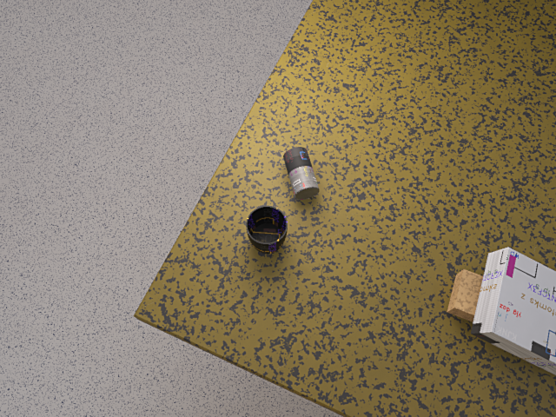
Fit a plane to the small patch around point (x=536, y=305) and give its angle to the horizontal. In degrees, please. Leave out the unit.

16

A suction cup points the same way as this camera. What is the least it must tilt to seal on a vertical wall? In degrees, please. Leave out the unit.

65

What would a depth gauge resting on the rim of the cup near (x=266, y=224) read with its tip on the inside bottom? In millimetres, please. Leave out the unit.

43

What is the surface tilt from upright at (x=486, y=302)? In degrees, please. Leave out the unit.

16

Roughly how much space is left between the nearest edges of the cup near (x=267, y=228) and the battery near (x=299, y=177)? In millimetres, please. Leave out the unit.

38

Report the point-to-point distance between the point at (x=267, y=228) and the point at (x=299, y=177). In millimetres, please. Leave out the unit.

76

